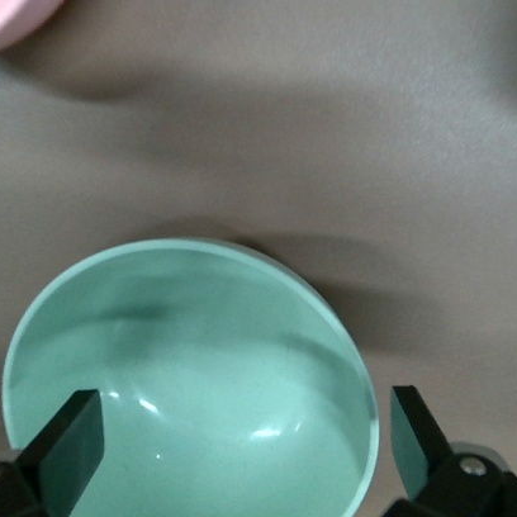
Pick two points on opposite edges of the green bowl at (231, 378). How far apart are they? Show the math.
Real span ≈ 12.9 cm
Opposite edges: (4, 378), (369, 378)
Span in the image = 369 - 4 = 365 px
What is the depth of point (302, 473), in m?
0.199
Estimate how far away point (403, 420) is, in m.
0.132
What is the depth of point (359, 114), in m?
0.200
